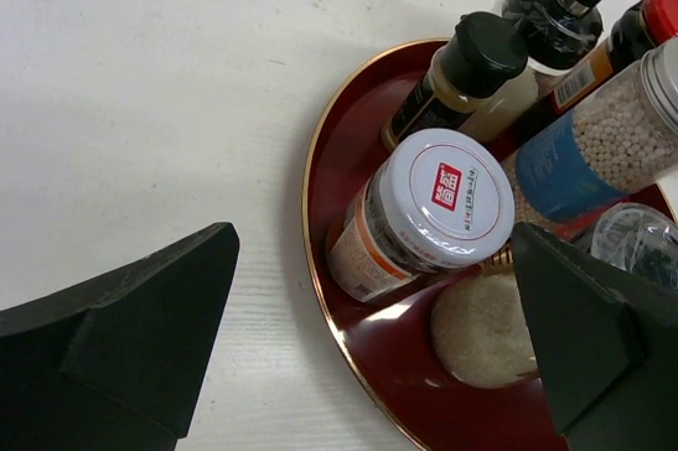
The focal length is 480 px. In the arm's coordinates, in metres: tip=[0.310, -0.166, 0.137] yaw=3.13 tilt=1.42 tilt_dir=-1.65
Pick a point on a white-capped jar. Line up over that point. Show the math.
White-capped jar: at (434, 211)
Going straight down, the gripper lands at: (274, 323)
Gap right in the picture ~ 0.037 m
Gap up in the picture ~ 0.026 m
Picture right, in the arm's axes = (cos(yaw), sin(yaw)) = (cos(3.13), sin(3.13)) = (-1.000, 0.012)
Picture up, in the arm's axes = (-sin(yaw), cos(yaw)) = (-0.012, -1.000)
Move = gap right * picture right + gap up * picture up = 0.037 * (-1.000, 0.012) + 0.026 * (-0.012, -1.000) = (-0.037, -0.026) m
Target = tip + move = (0.310, -0.166) + (-0.037, -0.026) = (0.273, -0.192) m
Distance to move = sqrt((-0.037)**2 + (-0.026)**2) = 0.045 m
Lined up already (within 0.02 m)? 0.045 >= 0.02, so no
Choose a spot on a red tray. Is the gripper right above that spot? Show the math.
Red tray: at (469, 428)
Going straight down, the gripper lands at: (274, 323)
Gap right in the picture ~ 0.112 m
Gap up in the picture ~ -0.046 m
Picture right, in the arm's axes = (cos(yaw), sin(yaw)) = (cos(3.13), sin(3.13)) = (-1.000, 0.012)
Picture up, in the arm's axes = (-sin(yaw), cos(yaw)) = (-0.012, -1.000)
Move = gap right * picture right + gap up * picture up = 0.112 * (-1.000, 0.012) + (-0.046) * (-0.012, -1.000) = (-0.111, 0.047) m
Target = tip + move = (0.310, -0.166) + (-0.111, 0.047) = (0.199, -0.119) m
Distance to move = sqrt((-0.111)**2 + 0.047**2) = 0.121 m
Lined up (within 0.02 m)? 0.121 >= 0.02, so no
